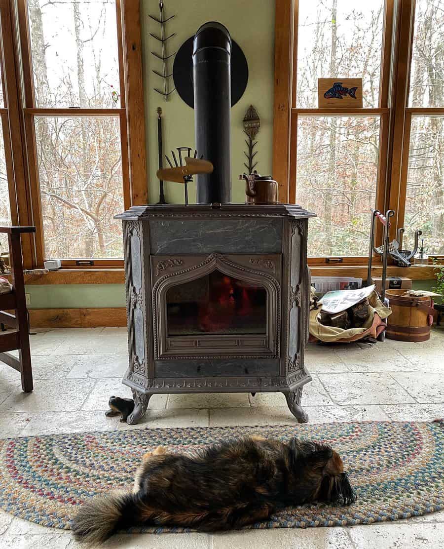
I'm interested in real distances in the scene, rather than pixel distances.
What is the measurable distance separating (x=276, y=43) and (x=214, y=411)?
8.60ft

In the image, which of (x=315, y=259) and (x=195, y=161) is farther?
(x=315, y=259)

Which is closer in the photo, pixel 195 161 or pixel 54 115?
pixel 195 161

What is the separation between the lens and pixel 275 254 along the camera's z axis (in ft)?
6.34

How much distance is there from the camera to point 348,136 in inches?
135

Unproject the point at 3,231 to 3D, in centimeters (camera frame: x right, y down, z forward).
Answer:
(-113, -22, 223)

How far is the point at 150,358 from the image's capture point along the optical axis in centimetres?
200

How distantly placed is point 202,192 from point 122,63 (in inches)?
65.1

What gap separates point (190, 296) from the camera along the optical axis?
2.03 metres

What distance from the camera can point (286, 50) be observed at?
3184 mm

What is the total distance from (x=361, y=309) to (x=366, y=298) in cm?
8

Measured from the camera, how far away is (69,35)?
3.28 metres

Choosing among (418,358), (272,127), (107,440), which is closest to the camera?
(107,440)

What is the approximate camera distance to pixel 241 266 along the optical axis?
1929mm

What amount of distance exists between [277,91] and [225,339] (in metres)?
2.12

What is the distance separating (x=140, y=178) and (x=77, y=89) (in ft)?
2.77

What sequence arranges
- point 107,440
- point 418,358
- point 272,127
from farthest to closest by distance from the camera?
1. point 272,127
2. point 418,358
3. point 107,440

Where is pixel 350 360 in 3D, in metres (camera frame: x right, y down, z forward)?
(0.83, 0.55, 2.78)

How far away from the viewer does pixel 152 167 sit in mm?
3336

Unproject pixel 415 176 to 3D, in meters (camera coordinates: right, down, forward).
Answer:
(1.57, -0.79, 3.50)

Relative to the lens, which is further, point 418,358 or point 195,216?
point 418,358

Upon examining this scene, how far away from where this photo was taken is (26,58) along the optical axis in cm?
324

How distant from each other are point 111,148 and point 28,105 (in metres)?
0.69
